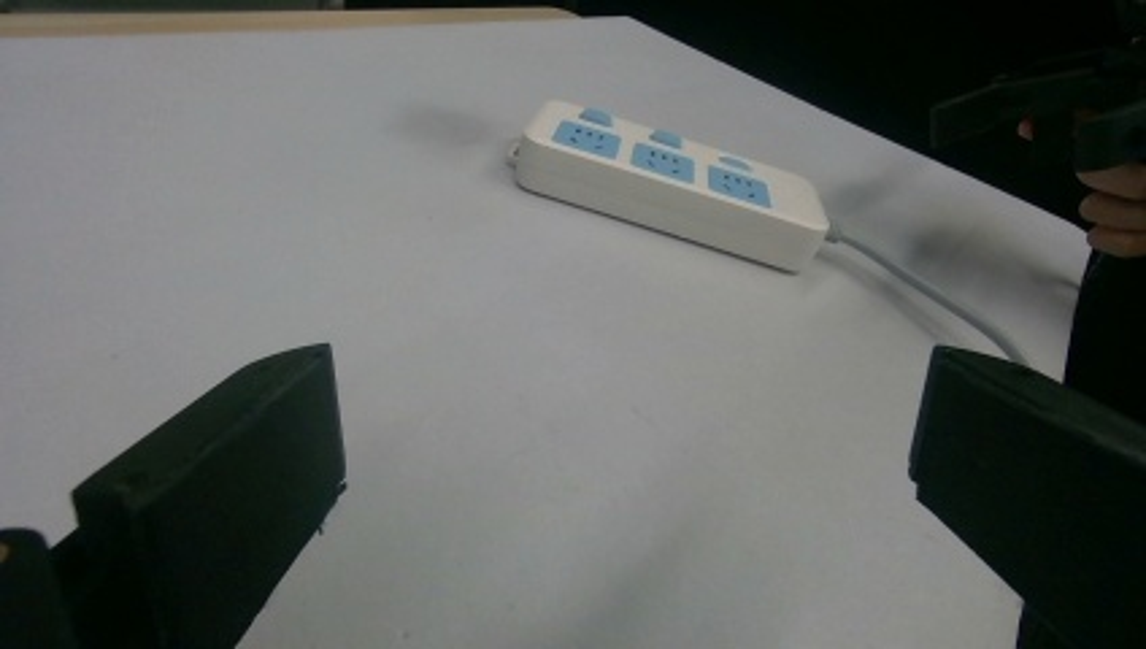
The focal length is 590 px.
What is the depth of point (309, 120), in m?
0.318
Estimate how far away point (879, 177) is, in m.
0.458
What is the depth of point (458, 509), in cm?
17.1
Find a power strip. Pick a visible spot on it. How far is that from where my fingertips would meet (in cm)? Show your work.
Where the fingertips would meet: pixel (623, 363), depth ≈ 11.4 cm
Power strip: pixel (604, 163), depth ≈ 29.6 cm
Ahead = object depth - fingertip depth = 29.6 - 11.4 = 18.2 cm
Right of the fingertips ≈ 0.6 cm
Down from the fingertips ≈ -8.9 cm
Distance = √(ahead² + right² + down²) = √(18.2² + 0.6² + (-8.9)²) = 20.3 cm
